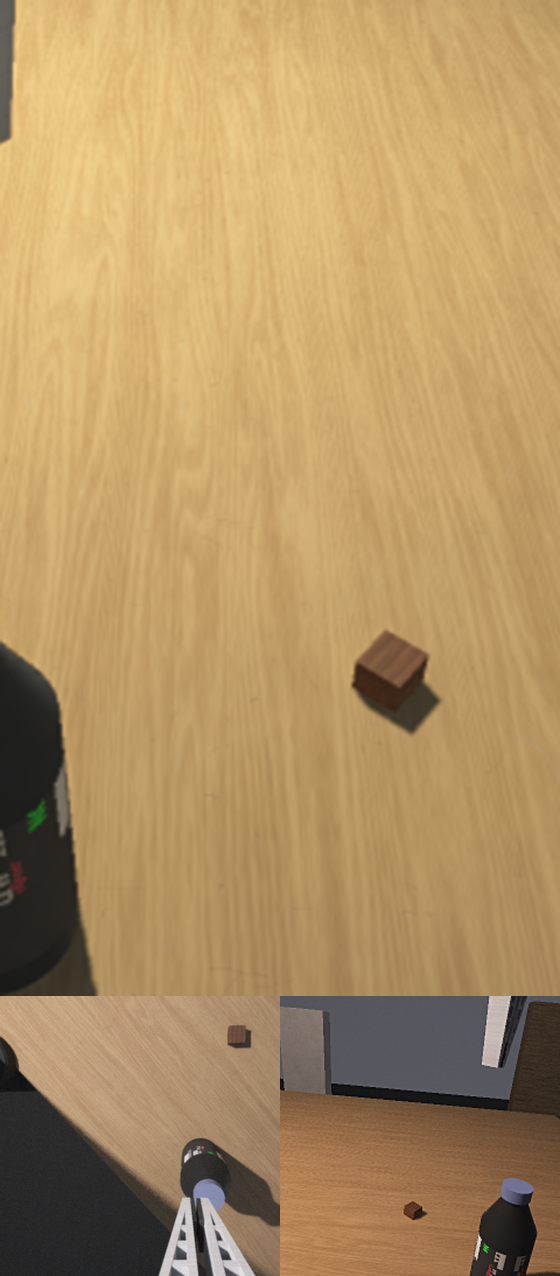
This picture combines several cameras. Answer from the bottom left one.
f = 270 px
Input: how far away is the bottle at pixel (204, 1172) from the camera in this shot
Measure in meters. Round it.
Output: 0.27m
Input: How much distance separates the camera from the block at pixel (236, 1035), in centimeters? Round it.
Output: 35cm
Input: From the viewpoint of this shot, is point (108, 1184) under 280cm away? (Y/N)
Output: Y
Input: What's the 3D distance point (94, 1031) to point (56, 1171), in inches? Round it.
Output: 37in
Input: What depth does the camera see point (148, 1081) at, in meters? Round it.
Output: 0.40m
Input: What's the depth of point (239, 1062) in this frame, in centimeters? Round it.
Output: 37cm
